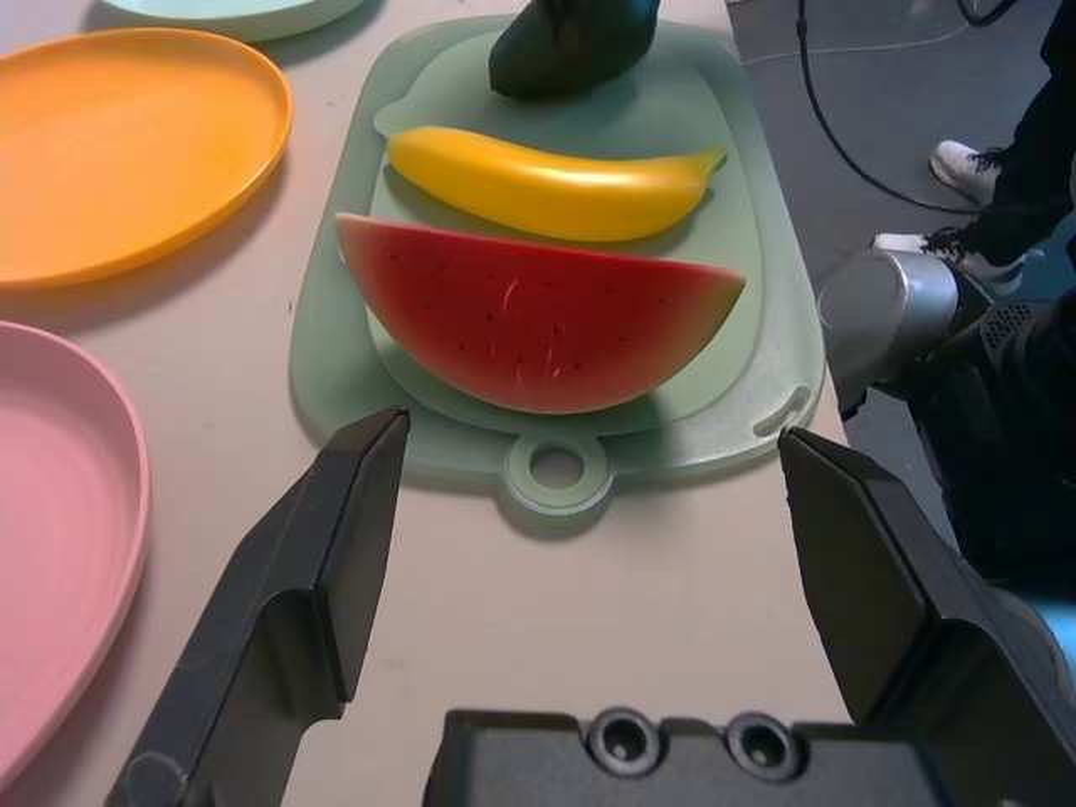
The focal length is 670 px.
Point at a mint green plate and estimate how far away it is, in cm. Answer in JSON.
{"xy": [681, 101], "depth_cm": 36.8}
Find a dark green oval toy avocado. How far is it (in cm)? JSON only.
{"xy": [565, 46], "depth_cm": 33.5}
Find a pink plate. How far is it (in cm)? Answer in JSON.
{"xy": [73, 444], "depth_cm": 23.6}
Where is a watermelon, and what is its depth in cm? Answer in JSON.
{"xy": [528, 327], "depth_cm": 20.5}
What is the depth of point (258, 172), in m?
0.312
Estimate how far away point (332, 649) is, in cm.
8.5
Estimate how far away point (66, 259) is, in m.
0.294
